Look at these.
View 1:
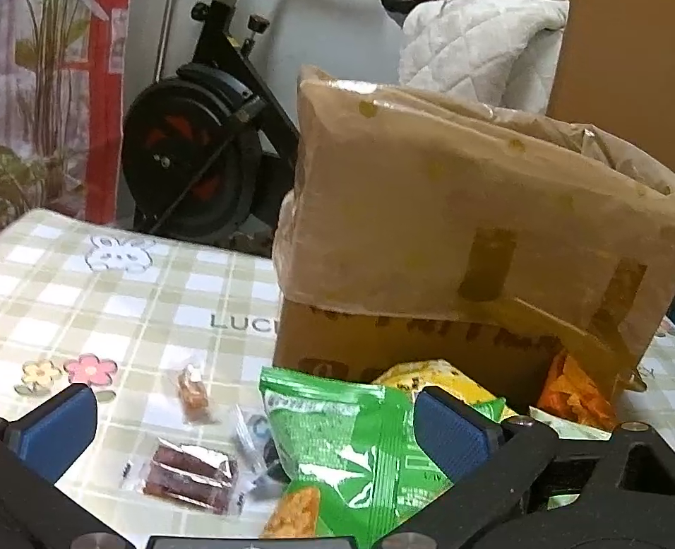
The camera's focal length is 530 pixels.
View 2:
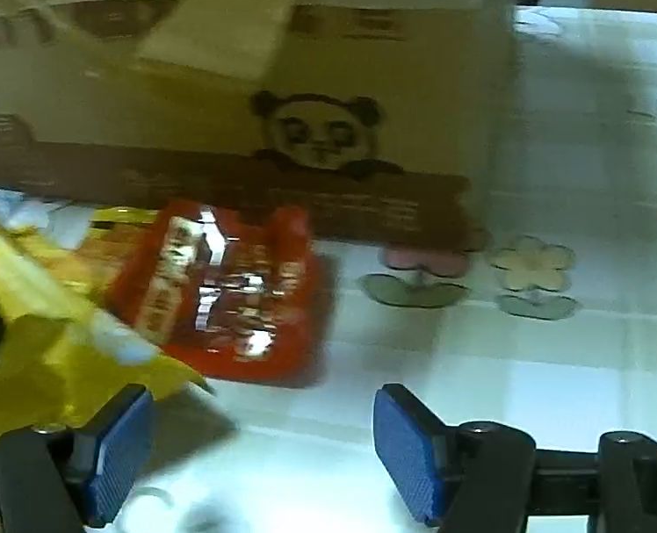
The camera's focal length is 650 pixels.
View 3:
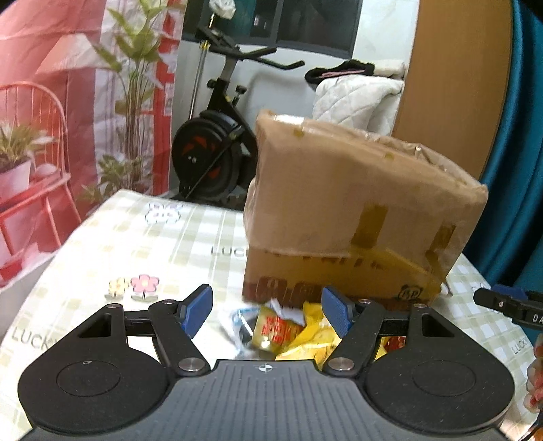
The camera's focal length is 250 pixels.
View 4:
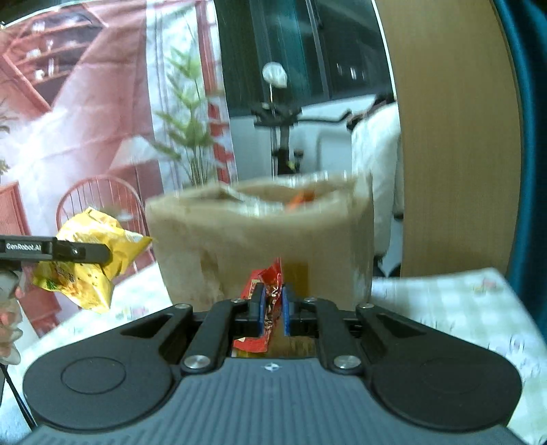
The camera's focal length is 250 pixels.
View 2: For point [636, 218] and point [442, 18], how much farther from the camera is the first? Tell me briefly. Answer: Just about 2.4 inches.
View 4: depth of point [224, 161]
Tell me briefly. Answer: Looks like 46.9 inches.
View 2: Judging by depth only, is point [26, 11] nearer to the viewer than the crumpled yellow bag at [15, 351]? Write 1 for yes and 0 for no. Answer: 0
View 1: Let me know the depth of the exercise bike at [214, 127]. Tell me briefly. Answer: 48.2 inches, roughly.
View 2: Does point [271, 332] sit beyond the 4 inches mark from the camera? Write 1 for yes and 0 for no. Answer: 1
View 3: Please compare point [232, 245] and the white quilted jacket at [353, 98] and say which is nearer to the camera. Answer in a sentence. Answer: Point [232, 245] is nearer the lens.
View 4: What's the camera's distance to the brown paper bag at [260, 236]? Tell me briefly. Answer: Depth: 9.4 inches.
